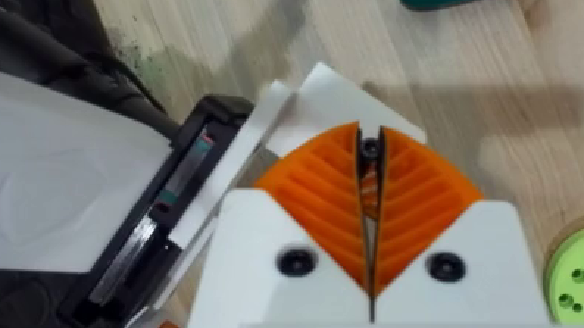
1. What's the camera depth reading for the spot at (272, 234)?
12.7 centimetres
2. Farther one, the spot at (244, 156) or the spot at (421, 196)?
The spot at (244, 156)
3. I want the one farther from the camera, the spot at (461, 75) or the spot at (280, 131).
The spot at (461, 75)
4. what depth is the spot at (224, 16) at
40.1 centimetres
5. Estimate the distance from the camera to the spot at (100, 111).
19.1 centimetres
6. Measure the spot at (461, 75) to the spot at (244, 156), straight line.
22.3 centimetres
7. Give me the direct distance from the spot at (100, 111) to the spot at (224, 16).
22.9 centimetres
